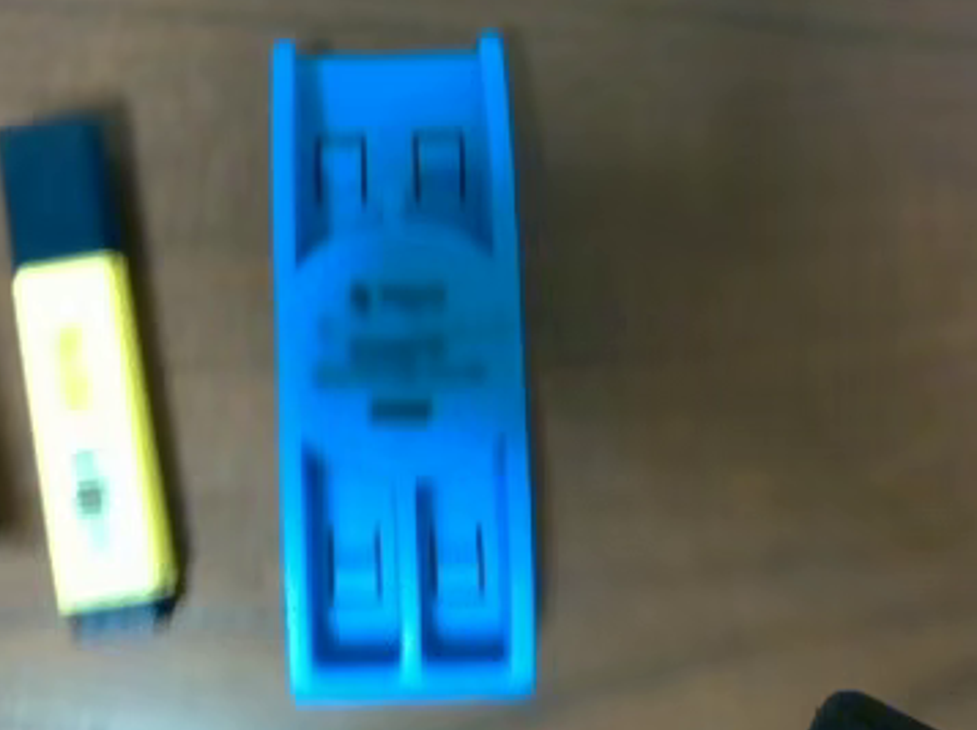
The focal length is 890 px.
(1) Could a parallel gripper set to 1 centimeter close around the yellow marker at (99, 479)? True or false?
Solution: false
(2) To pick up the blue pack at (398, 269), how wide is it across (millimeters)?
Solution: I'd put it at 50 millimeters.
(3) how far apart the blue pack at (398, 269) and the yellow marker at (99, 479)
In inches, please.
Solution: 3.1 inches
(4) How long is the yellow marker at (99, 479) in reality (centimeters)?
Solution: Roughly 11.2 centimeters at its longest.
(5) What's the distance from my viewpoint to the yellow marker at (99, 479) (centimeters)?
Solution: Its depth is about 19.2 centimeters.
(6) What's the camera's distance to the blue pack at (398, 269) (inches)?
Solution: 7.2 inches or so.
